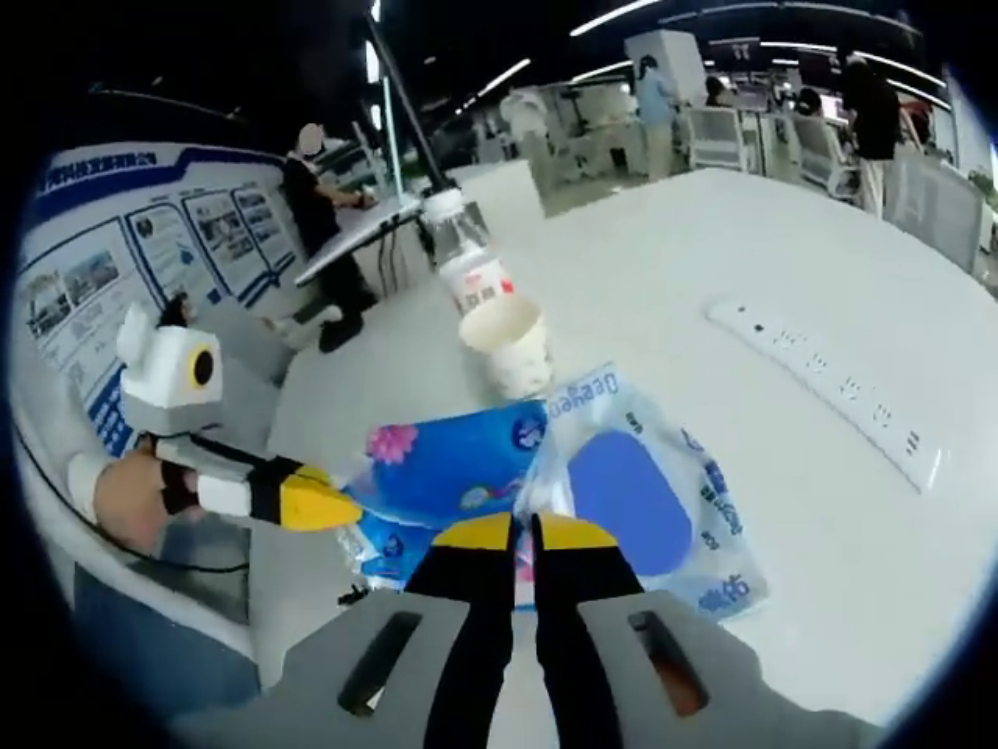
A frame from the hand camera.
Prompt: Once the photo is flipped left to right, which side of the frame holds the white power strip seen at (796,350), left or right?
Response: Left

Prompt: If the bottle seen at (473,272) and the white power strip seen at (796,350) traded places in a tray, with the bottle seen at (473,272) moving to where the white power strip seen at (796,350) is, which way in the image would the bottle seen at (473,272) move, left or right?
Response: Right

